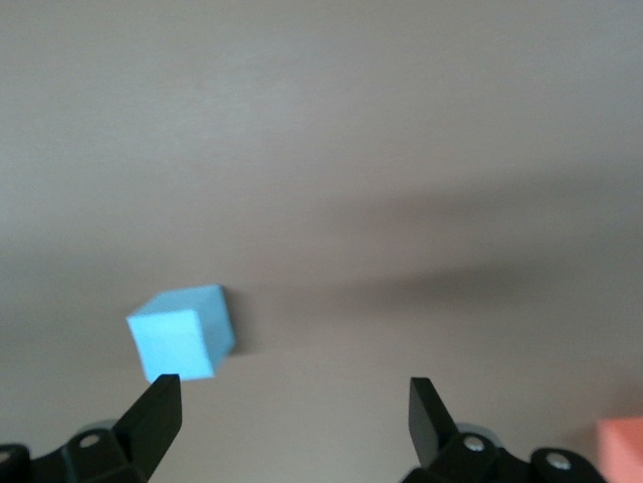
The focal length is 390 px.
Query: How about the blue block at [182, 331], does it exceed 6cm across? Yes or no?
Result: Yes
Query: please estimate depth for the orange block at [619, 435]
Result: Around 34.9cm
